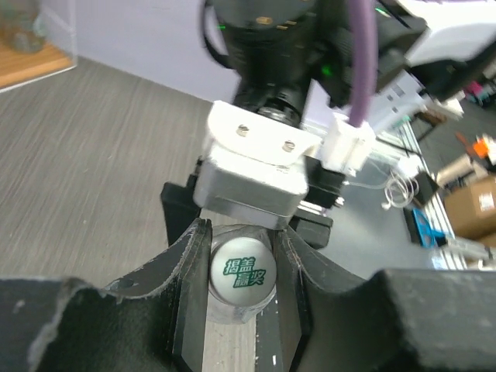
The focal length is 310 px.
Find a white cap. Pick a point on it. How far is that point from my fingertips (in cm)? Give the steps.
Where the fingertips would meet: pixel (241, 224), depth ≈ 14.9 cm
White cap: pixel (243, 271), depth ≈ 12.5 cm
Ahead = object depth - fingertip depth = 12.5 - 14.9 = -2.4 cm
Right of the fingertips ≈ 0.1 cm
Down from the fingertips ≈ 1.6 cm
Total distance = √(ahead² + right² + down²) = √((-2.4)² + 0.1² + 1.6²) = 2.9 cm
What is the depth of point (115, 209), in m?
0.491
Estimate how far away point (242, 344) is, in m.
0.457
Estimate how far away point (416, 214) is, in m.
0.791
